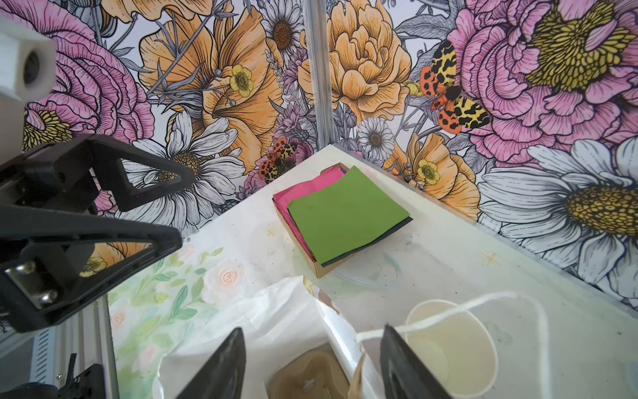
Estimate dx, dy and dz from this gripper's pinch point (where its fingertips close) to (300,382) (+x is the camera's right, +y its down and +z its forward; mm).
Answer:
(-18, 193, 244)

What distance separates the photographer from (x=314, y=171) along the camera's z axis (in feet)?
2.211

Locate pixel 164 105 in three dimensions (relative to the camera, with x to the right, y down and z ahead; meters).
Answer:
(-0.307, -0.204, 0.461)

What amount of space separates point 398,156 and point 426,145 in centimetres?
9.1

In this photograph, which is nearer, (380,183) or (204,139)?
(204,139)

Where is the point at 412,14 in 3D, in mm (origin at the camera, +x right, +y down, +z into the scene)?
(181, -334, 404)

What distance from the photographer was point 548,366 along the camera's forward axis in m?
0.324

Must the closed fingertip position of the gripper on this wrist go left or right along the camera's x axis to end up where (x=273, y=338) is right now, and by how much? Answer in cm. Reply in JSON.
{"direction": "left", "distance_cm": 3.8}

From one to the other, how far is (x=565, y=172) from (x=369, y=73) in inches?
16.04

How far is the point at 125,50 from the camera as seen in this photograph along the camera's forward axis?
1.276 feet

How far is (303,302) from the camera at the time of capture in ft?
0.658

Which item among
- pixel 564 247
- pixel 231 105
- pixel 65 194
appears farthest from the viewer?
pixel 231 105

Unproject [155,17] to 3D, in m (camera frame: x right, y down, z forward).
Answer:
(-0.276, -0.317, 0.392)

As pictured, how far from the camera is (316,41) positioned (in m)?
0.583

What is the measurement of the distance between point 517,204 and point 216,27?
0.675 metres

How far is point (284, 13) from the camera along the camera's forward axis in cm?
51.6

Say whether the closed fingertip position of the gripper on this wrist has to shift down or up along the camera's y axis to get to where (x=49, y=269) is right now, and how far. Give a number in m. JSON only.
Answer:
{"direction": "up", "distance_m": 0.022}

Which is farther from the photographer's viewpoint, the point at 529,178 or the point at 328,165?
the point at 328,165

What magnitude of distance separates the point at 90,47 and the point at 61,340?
1.723 ft

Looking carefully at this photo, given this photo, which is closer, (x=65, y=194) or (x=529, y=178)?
(x=65, y=194)

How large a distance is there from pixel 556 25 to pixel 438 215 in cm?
32.6

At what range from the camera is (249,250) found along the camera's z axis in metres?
0.525

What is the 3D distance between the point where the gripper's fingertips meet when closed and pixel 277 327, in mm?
139

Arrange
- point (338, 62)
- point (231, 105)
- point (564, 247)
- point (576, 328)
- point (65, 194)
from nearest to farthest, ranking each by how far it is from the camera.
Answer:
1. point (65, 194)
2. point (576, 328)
3. point (564, 247)
4. point (231, 105)
5. point (338, 62)

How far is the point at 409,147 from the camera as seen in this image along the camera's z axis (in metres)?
0.556

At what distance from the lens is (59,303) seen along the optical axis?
0.124m

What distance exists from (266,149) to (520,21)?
22.14 inches
